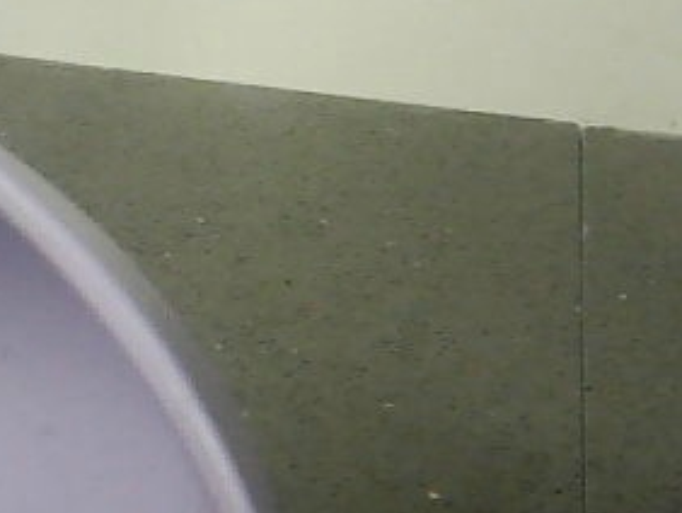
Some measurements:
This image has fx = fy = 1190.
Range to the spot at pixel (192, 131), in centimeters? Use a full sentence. From the viewpoint of this photo, the spot at pixel (192, 131) is 64.2 cm away.
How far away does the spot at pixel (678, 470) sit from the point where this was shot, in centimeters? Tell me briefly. The spot at pixel (678, 470) sits 45.1 cm from the camera.
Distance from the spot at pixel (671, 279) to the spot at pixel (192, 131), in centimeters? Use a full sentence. The vector from the spot at pixel (192, 131) to the spot at pixel (671, 279) has a length of 25.7 cm.
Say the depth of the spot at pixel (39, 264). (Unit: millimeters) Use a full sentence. Seen from the camera, the spot at pixel (39, 264) lies at a depth of 125 mm.
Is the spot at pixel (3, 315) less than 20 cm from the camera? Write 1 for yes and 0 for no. 1
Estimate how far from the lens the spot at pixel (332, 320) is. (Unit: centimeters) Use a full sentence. Looking through the camera, the spot at pixel (332, 320) is about 51.4 cm away.
